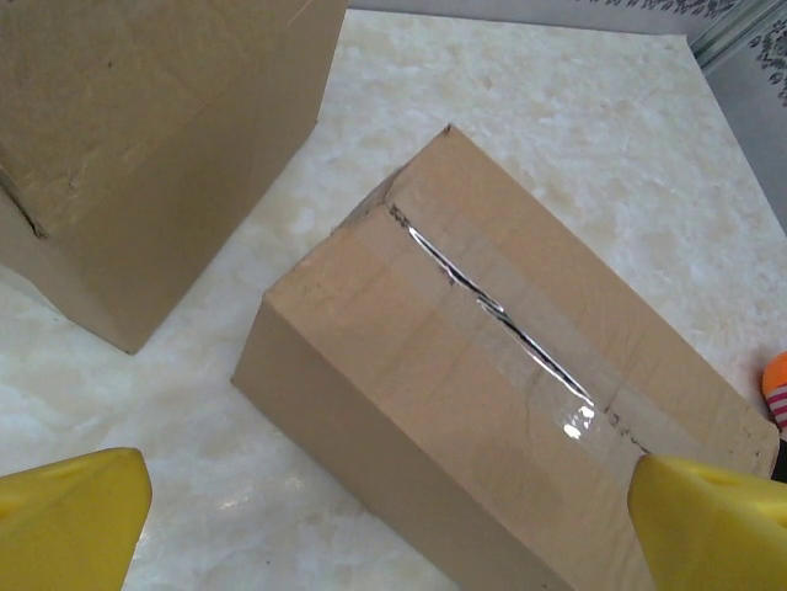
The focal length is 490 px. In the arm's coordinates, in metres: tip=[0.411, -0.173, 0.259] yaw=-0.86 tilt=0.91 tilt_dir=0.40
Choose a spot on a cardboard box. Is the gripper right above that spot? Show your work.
Cardboard box: pixel (154, 116)
Where the gripper would land: (246, 493)
Error right in the image ~ -0.066 m
Error up in the image ~ 0.118 m
Image right, in the arm's axes = (cos(yaw), sin(yaw)) = (cos(-0.86), sin(-0.86)) = (0.652, -0.758)
Image up, in the arm's axes = (-sin(yaw), cos(yaw)) = (0.758, 0.652)
Move = error right * image right + error up * image up = -0.066 * (0.652, -0.758) + 0.118 * (0.758, 0.652) = (0.046, 0.127) m
Goal = tip + move = (0.411, -0.173) + (0.046, 0.127) = (0.457, -0.046) m
Length of the move = sqrt(0.046**2 + 0.127**2) = 0.135 m
Lined up (within 0.02 m)? 0.135 >= 0.02, so no
